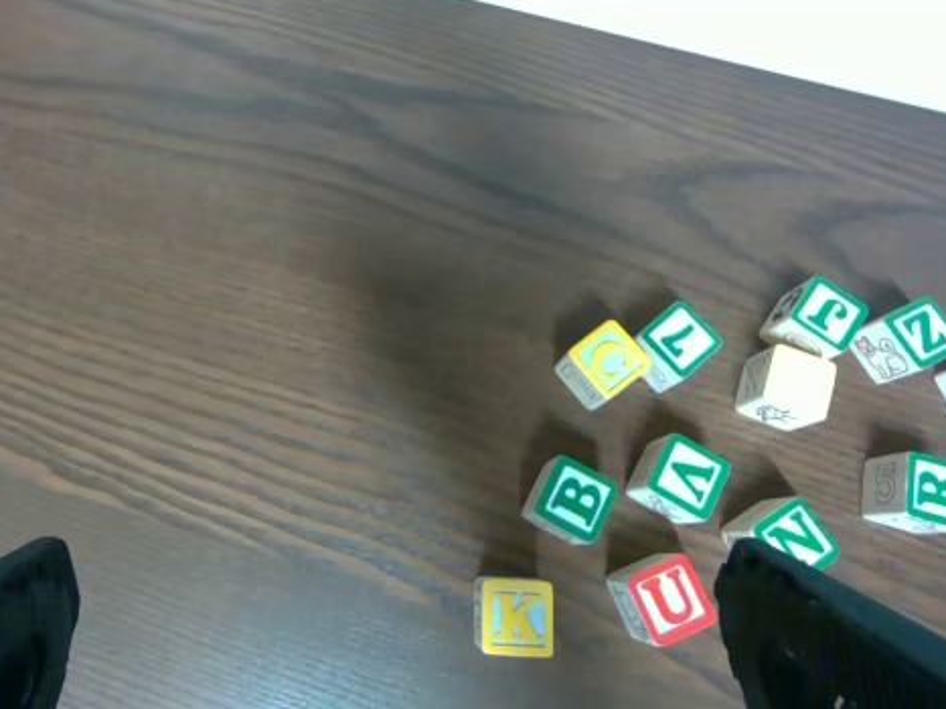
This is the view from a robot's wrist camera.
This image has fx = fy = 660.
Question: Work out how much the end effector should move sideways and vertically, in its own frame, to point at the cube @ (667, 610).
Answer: right by 0.118 m, down by 0.153 m

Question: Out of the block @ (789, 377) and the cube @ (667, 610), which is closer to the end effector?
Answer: the cube

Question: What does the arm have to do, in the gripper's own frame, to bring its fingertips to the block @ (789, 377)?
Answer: right by 0.188 m, down by 0.077 m, forward by 0.201 m

